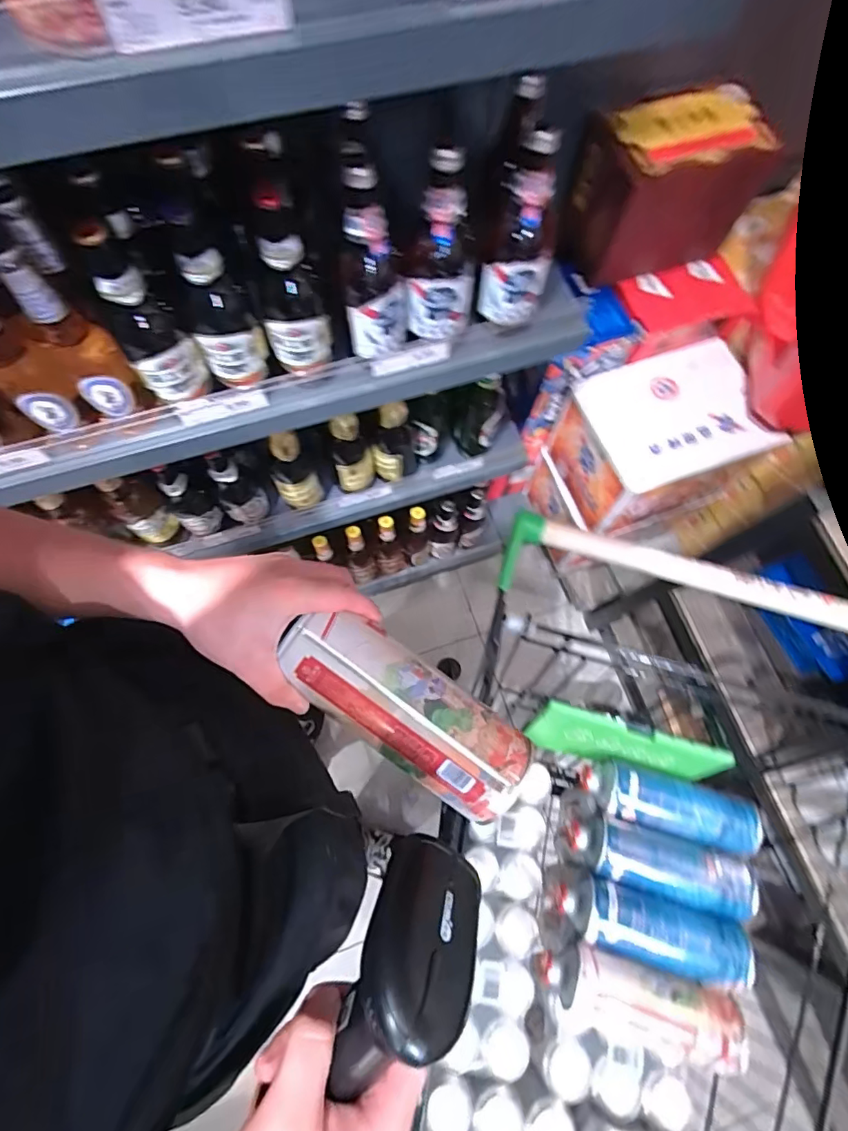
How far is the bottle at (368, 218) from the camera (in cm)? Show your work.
Edges: (346, 103), (385, 356)
True span ≈ 26.5 cm
Apparent span = √((385 − 346)² + (356 − 103)²) = 256 px
Focal length ≈ 510 px
Depth = focal length × true span ÷ apparent span = 510 × 26.5 ÷ 256 = 52.8 cm
